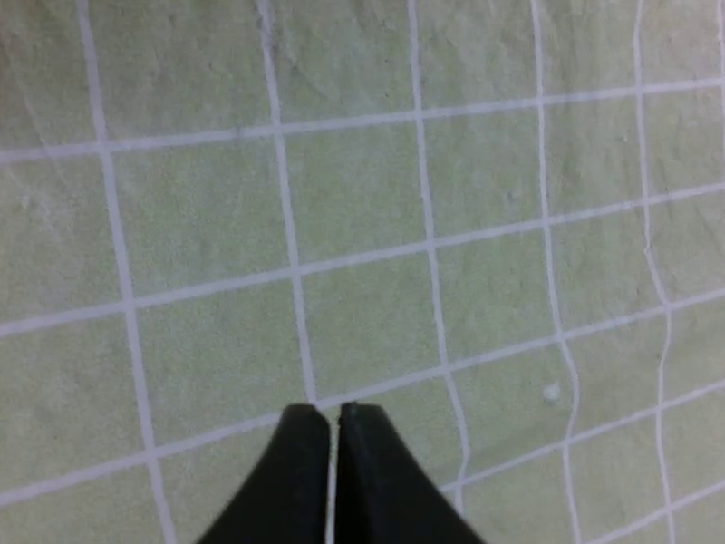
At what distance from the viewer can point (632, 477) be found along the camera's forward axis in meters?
0.307

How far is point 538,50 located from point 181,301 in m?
0.143

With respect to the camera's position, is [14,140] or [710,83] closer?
[14,140]

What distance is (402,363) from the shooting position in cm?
24.8

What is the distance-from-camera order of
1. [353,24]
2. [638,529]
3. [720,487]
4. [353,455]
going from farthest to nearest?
[720,487], [638,529], [353,24], [353,455]

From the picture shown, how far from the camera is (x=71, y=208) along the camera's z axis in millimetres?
193

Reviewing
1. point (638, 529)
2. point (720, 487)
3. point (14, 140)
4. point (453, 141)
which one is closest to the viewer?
point (14, 140)

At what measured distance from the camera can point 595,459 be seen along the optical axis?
0.971 ft

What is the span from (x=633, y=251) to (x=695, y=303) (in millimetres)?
41

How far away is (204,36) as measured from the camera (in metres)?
0.208

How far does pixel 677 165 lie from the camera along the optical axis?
1.013 ft

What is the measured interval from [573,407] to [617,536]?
0.055m

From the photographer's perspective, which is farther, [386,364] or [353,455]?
[386,364]

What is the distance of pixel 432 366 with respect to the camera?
0.834 feet

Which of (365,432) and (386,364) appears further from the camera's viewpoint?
(386,364)

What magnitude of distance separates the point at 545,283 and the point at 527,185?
0.034 metres

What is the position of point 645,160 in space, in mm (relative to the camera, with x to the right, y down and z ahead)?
(101, -40, 299)

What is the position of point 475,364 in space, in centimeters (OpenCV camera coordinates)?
(3.6, 2.9, 26.3)

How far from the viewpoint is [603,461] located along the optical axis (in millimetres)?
298

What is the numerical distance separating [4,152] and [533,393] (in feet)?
0.593

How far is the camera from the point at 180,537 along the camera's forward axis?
21.4 cm

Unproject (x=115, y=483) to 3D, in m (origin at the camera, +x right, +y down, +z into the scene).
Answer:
(-0.062, 0.053, 0.204)

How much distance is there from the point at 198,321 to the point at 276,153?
5.0cm
